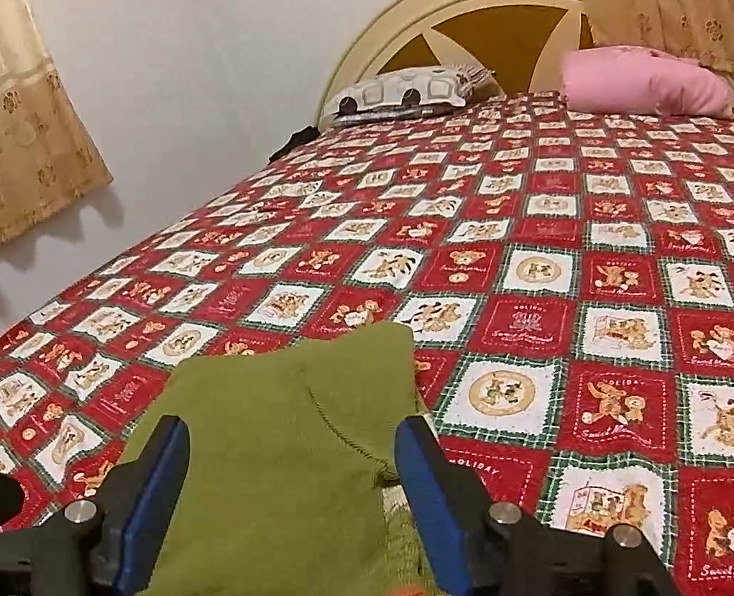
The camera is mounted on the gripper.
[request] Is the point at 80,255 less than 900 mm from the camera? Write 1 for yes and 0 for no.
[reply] 0
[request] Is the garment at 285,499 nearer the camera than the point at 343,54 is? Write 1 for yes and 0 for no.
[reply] 1
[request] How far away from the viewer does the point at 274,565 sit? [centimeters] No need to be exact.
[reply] It's 19 cm away.
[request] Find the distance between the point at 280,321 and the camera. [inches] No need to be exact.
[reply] Around 19 in.
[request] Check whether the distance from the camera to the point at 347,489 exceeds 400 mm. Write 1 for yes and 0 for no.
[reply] 0
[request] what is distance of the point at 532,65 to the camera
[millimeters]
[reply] Roughly 1492 mm.
